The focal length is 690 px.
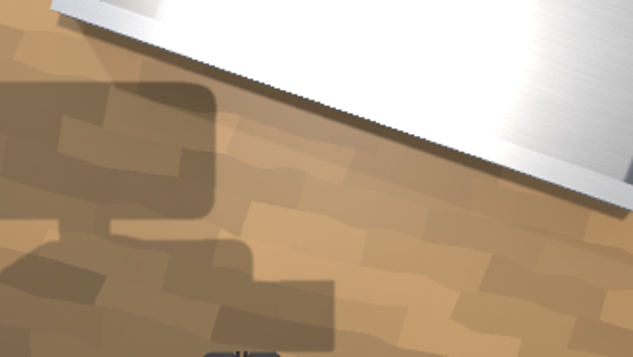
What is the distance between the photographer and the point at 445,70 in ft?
0.746

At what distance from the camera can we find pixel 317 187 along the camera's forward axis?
0.231 m

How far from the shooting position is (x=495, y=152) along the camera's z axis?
0.205 meters

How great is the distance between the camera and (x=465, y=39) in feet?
0.744

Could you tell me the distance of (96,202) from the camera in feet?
0.732

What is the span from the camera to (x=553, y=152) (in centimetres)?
23.5

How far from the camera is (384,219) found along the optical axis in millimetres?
235

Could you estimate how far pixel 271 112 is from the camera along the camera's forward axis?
0.741 ft

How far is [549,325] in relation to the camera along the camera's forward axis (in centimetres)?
24.5
